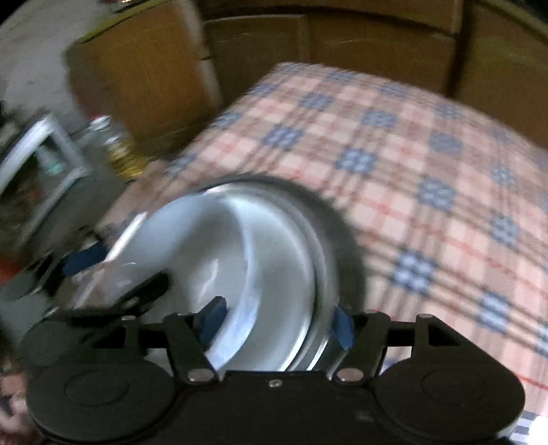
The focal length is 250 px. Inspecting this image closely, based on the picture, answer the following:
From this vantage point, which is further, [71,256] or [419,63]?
[419,63]

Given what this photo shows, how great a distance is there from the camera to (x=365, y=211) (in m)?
0.247

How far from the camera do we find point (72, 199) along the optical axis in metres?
1.031

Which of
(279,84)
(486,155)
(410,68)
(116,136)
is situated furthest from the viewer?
(116,136)

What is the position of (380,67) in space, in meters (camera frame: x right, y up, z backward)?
(0.256, 0.418, -0.478)

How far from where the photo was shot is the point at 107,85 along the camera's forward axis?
26.46 inches

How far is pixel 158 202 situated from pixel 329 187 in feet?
0.646

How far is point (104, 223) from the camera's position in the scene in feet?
1.527

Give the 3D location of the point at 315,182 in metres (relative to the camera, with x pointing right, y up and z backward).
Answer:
(0.044, 0.062, -0.272)

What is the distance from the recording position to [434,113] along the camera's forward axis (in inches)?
12.16

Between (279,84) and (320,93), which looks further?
(279,84)

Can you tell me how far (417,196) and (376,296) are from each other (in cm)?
12.4

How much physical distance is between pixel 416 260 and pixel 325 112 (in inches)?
9.48

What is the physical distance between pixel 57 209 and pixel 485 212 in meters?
1.639

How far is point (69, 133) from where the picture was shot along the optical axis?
1.172 metres

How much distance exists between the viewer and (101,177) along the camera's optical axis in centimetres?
106.2

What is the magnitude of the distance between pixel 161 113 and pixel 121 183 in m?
0.387

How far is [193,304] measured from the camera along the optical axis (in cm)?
18.9

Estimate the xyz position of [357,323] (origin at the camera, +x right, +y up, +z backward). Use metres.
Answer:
(0.032, -0.032, -0.091)

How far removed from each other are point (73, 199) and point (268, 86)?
124.3 centimetres

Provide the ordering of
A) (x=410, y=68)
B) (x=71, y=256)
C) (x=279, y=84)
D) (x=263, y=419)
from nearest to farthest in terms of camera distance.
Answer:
1. (x=263, y=419)
2. (x=71, y=256)
3. (x=279, y=84)
4. (x=410, y=68)

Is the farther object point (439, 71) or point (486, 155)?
point (439, 71)

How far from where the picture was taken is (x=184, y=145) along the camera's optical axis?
1.033 meters
